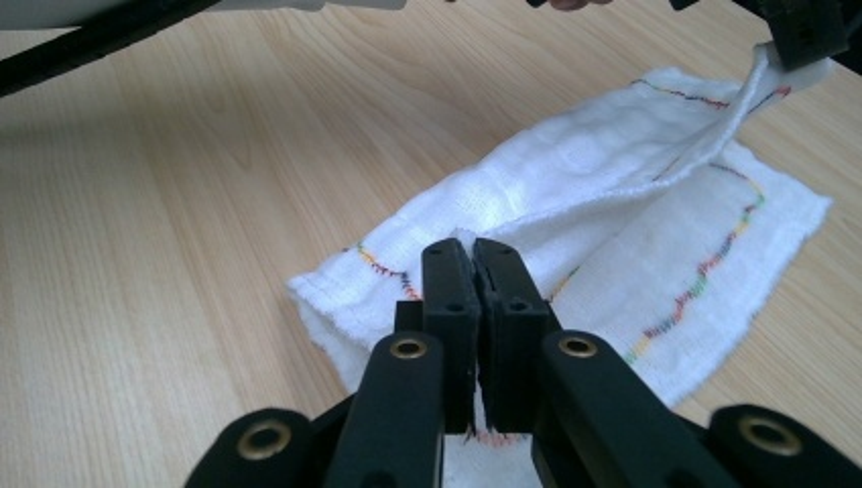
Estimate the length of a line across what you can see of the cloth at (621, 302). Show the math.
Actual size ≈ 15.6 cm
Endpoints: (533, 126), (672, 404)
Size in the image = √((672 − 533)² + (404 − 126)²) = 311 px
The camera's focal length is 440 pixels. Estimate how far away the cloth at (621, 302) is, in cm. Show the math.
Distance from the camera = focal length × actual size ÷ size in the image = 440 × 15.6 ÷ 311 = 22.1 cm
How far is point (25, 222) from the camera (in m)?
0.19
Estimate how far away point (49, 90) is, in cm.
24.3
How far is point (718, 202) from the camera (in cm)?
24.6
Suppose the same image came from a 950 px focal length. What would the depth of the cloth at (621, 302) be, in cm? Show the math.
Distance from the camera = focal length × actual size ÷ size in the image = 950 × 15.6 ÷ 311 = 47.7 cm
